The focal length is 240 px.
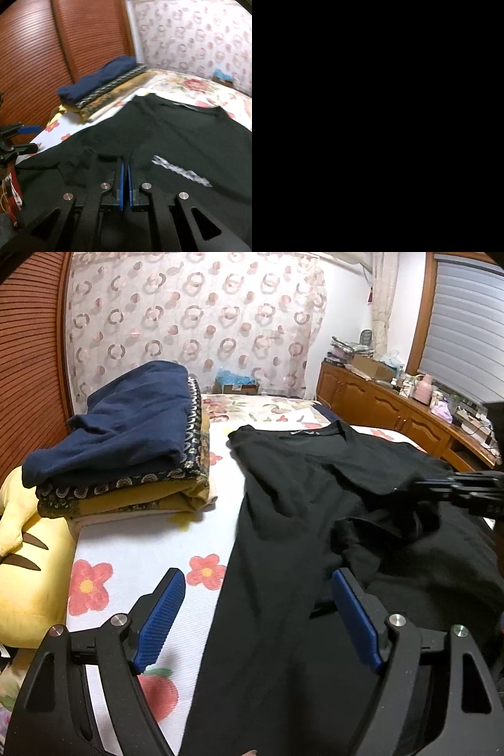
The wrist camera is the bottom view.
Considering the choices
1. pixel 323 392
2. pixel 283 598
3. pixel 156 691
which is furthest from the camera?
pixel 323 392

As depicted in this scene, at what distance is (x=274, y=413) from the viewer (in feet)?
3.908

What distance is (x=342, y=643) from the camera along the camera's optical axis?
0.492ft

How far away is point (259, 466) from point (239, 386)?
67.91 inches

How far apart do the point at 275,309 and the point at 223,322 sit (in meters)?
0.461

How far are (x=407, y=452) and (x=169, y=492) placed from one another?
0.450 meters

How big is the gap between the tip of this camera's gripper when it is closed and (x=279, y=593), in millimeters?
62

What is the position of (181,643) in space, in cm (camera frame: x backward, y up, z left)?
(-13.9, -9.4, 4.8)

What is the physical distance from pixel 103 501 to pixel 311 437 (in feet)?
1.083

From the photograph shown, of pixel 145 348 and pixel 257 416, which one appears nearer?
pixel 257 416

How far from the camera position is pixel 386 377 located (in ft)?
4.882

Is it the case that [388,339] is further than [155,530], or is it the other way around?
[388,339]

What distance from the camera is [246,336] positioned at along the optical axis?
1.663 metres

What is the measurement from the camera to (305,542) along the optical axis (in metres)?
0.222

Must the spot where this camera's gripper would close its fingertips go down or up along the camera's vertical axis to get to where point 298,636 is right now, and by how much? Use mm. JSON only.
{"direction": "down", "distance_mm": 56}

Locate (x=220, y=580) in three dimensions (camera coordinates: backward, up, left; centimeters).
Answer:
(-18.2, -6.0, 2.5)

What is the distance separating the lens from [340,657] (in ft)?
0.461

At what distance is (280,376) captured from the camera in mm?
1966

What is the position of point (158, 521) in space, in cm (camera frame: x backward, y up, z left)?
(-22.1, -1.6, 9.1)

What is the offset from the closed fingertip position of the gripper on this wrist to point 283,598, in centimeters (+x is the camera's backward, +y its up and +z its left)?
(-4.8, -3.4, -2.2)

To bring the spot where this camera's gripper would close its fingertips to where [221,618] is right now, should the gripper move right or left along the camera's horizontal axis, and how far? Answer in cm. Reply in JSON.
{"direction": "left", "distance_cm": 2.4}

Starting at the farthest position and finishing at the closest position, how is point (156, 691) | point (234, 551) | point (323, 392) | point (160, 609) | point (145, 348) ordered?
point (323, 392), point (145, 348), point (234, 551), point (156, 691), point (160, 609)

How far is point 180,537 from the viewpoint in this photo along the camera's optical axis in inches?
8.22

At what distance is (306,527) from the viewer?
9.32 inches

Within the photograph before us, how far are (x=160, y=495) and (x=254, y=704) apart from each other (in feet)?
0.588

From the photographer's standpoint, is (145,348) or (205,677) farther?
(145,348)

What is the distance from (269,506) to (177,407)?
14.4 centimetres
